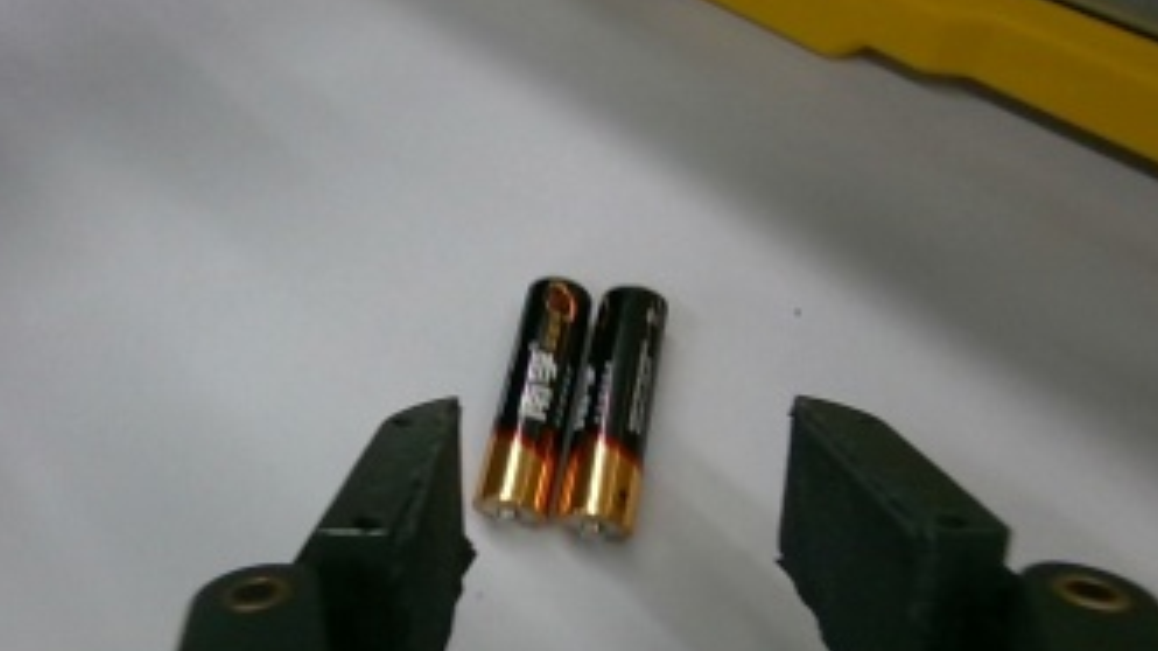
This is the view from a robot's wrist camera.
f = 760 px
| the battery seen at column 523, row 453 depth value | 13.9 cm. |
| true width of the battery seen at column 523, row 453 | 1.3 cm. |
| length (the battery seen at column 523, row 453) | 4.8 cm. |
